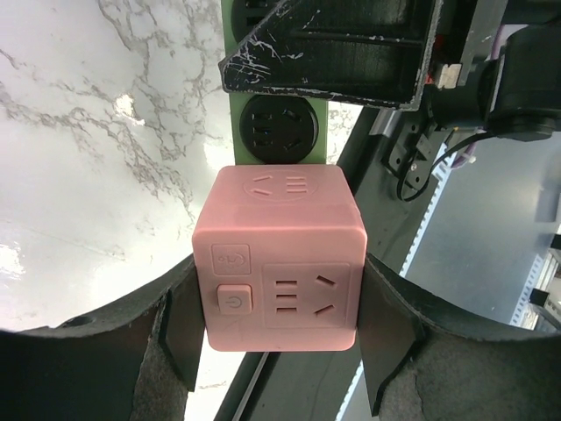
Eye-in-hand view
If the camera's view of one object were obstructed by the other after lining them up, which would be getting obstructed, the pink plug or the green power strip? The green power strip.
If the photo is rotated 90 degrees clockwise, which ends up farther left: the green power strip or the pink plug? The pink plug.
